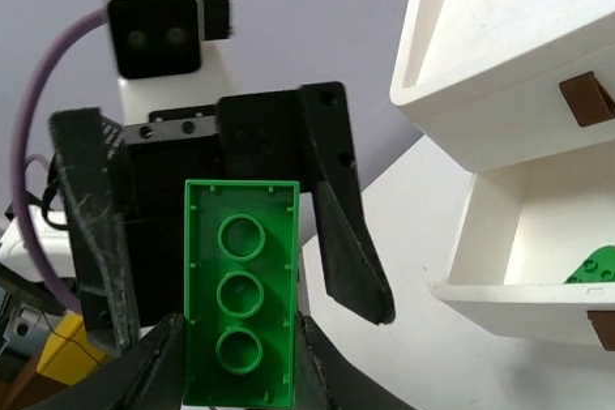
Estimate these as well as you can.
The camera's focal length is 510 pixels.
### To bring the green lego at (610,264) to the green brick at (242,225), is the motion to the right or to the left in the image?
A) left B) right
A

### Is a finger opening of 1.6 cm wide enough for the green brick at (242,225)?
A) No B) Yes
A

### depth check: moving the green brick at (242,225) to the green lego at (610,264), does it go closer to the camera or farther from it?
A) closer B) farther
B

